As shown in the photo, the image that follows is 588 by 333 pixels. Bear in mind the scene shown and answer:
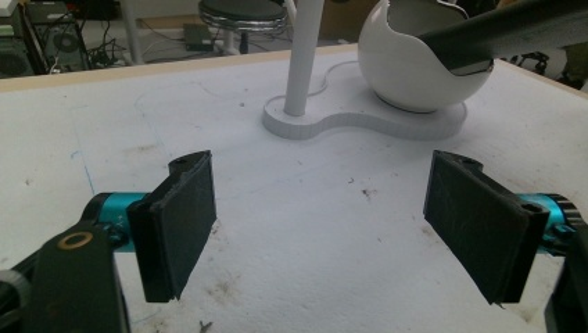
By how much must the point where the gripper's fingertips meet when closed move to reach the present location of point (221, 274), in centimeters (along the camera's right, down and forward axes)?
(-5.0, 5.2, 5.3)

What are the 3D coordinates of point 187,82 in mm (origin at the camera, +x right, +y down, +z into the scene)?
(-118, -93, 332)

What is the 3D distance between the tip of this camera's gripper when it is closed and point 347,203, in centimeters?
11.6

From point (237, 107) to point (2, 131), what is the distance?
18.7 cm

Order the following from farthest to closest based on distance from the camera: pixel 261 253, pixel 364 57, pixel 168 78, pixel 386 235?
pixel 168 78 > pixel 364 57 > pixel 386 235 > pixel 261 253

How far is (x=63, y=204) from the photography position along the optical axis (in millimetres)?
186

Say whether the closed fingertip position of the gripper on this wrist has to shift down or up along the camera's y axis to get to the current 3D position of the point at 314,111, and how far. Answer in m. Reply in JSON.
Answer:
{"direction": "up", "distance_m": 0.061}

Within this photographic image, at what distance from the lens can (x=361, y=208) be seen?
0.221 metres

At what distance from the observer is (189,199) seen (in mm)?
83

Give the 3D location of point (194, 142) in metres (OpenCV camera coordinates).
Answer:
(-0.084, -0.021, 0.254)

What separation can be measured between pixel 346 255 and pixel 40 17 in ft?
5.457

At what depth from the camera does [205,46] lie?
1.976 meters

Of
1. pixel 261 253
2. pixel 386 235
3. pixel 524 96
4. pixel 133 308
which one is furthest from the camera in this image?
pixel 524 96

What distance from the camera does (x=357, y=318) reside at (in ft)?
0.518

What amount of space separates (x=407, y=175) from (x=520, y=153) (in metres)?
0.156

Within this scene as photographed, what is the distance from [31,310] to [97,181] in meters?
0.185

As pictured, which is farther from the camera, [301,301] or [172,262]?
[301,301]

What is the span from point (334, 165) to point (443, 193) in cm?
16.2

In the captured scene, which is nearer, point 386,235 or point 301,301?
point 301,301

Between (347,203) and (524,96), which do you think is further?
(524,96)

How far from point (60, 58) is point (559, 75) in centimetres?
345.5

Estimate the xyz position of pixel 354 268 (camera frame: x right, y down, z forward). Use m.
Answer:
(0.036, 0.061, 0.181)

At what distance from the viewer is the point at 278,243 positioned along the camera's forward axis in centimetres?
18.8

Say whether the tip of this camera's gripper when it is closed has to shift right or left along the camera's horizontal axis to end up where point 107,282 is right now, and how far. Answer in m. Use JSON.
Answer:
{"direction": "left", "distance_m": 0.042}

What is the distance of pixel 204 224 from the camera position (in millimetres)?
93

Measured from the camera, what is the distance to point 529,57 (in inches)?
108.04

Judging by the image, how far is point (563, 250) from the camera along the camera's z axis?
0.068 metres
